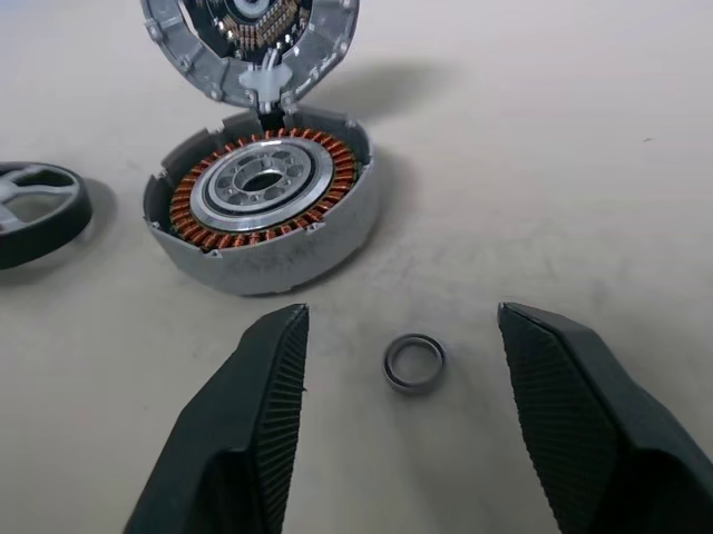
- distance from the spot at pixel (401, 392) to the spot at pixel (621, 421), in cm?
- 7.7 centimetres
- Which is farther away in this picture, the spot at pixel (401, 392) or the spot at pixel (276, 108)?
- the spot at pixel (276, 108)
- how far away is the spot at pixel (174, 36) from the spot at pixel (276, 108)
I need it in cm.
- 5.3 centimetres
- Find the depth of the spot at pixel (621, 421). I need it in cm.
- 6.1 centimetres
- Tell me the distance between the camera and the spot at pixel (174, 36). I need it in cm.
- 19.1 centimetres
